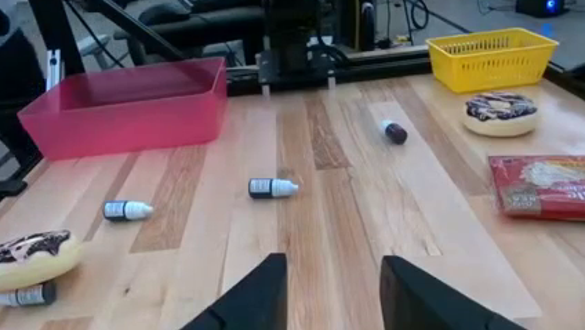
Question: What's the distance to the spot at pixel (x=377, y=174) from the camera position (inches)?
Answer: From where the picture was taken, the spot at pixel (x=377, y=174) is about 18.7 in away.

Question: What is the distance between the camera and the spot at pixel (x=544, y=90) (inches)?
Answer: The spot at pixel (x=544, y=90) appears at a camera distance of 25.1 in.

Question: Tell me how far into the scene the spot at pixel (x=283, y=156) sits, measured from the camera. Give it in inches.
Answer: The z-distance from the camera to the spot at pixel (x=283, y=156) is 21.1 in.

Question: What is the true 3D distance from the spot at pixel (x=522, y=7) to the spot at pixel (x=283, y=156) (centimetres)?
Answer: The spot at pixel (x=522, y=7) and the spot at pixel (x=283, y=156) sit about 501.6 cm from each other.

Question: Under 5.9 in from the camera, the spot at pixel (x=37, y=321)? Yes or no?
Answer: No

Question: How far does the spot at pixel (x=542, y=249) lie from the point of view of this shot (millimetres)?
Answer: From where the picture was taken, the spot at pixel (x=542, y=249) is about 343 mm away.

